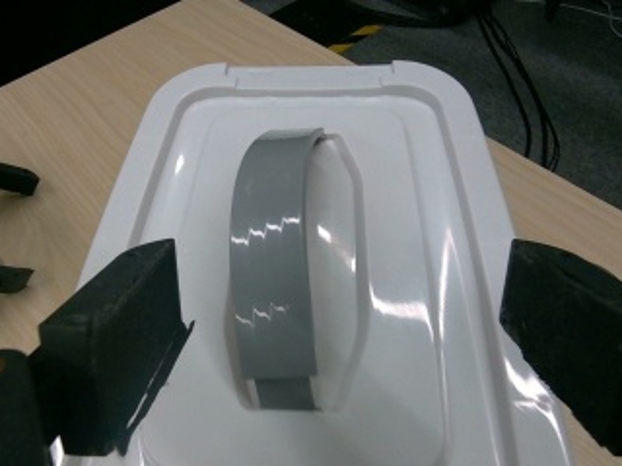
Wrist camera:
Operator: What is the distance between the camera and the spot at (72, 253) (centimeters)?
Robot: That's 32.2 cm.
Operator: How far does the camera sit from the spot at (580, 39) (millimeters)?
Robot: Its depth is about 1535 mm.
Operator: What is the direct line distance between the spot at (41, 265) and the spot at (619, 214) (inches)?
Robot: About 17.7 in apart.
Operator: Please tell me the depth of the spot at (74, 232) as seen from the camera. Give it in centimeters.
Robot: Roughly 33.4 cm from the viewpoint.
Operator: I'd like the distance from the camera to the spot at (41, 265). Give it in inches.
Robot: I'd say 12.5 in.
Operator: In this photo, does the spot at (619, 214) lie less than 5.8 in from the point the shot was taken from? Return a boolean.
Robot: False
